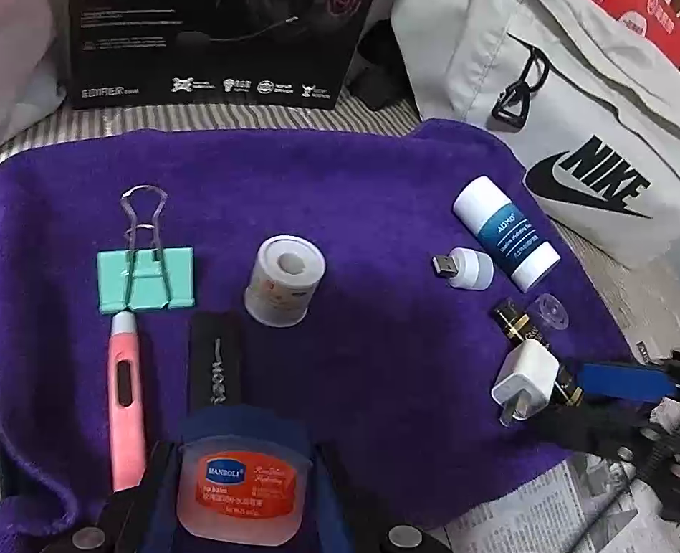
Not the pixel distance, the real one: how far is point (243, 441) from point (486, 39)? Give it in cm.
31.9 cm

What depth does the camera see point (361, 27) at? Give it in cm.
29.9 cm

Could you work out the distance between point (361, 27) and point (283, 141)? Give it in cm.
13.8 cm

which is nearer, point (409, 16) or point (243, 441)
point (243, 441)

